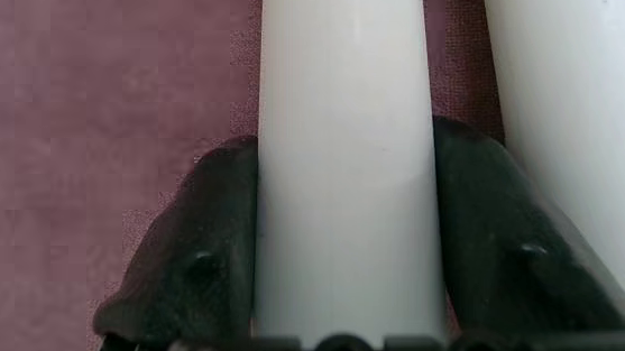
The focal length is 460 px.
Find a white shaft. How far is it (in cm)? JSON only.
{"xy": [348, 242], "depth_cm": 7.4}
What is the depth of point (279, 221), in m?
0.079
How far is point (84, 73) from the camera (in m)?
0.132
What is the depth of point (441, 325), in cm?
7.5
